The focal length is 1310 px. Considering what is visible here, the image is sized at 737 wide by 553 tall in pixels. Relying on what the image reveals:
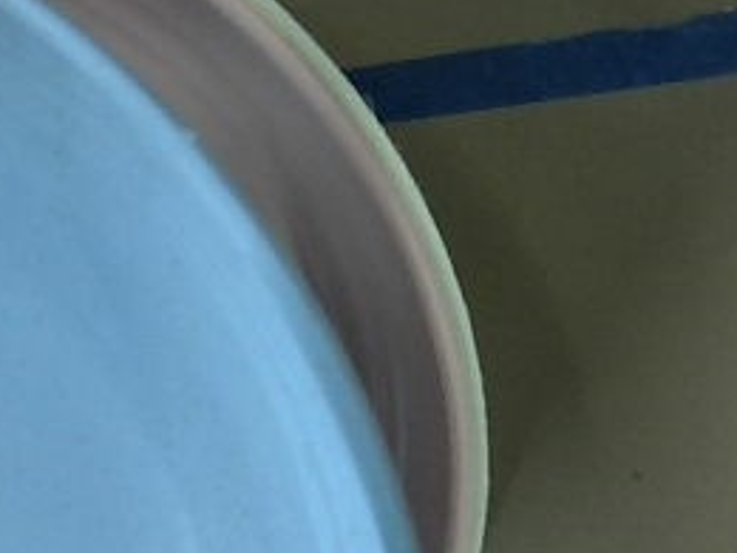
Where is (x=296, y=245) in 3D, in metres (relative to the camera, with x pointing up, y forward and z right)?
(0.005, 0.202, -0.011)

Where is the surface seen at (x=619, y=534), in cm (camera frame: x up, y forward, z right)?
(-4.5, 23.3, 4.4)

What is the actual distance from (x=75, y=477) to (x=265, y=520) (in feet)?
0.099

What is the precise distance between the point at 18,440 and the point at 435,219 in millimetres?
76

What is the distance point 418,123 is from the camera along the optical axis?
0.698 ft

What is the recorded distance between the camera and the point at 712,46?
0.202 m

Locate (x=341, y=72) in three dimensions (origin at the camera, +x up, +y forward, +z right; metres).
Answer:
(0.033, 0.212, -0.004)

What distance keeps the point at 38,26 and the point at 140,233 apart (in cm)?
2.9

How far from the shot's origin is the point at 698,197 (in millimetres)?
211

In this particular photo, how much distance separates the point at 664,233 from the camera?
21.4cm

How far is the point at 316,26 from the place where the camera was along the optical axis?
0.210 m

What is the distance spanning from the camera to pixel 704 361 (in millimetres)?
220

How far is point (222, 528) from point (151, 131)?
5.7 cm

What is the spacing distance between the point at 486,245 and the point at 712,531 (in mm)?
65

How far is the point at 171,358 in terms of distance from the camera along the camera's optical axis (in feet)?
0.572

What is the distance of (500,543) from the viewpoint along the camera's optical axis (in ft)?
0.777

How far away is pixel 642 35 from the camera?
20.3 centimetres
